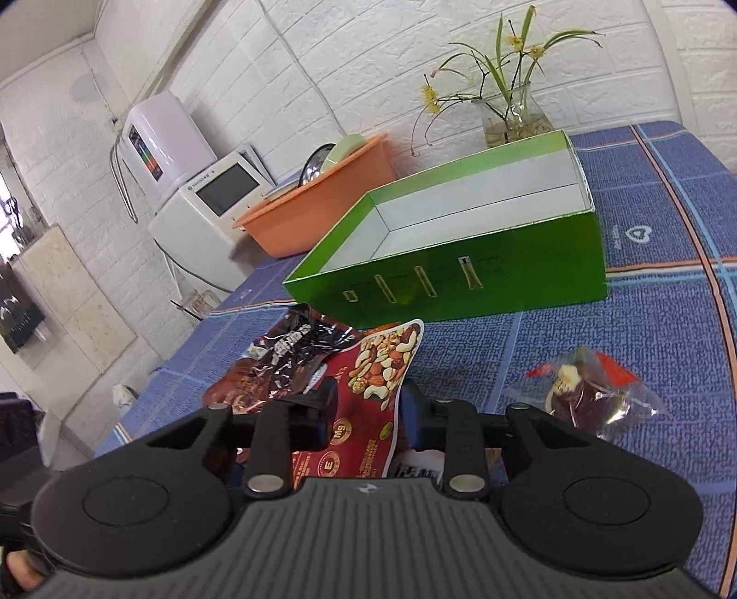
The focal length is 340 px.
(1) please estimate depth for the surface at x=215, y=131
Report lengths in cm.
Solution: 86.5
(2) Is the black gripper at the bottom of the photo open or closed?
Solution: Open
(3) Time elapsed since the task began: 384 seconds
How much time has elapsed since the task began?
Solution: 384 seconds
(4) How much farther than the green box seen at x=461, y=281 is the small screen seen at x=226, y=189 from the camera? Report lengths in cm.
Solution: 56.5
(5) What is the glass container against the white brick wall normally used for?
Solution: It is normally used for holding flowers or plant stems in water.
(6) What's the range from the camera to the surface at x=657, y=243? Report lengths in cm.
Solution: 19.8
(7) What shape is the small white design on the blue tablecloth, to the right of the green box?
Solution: A heart
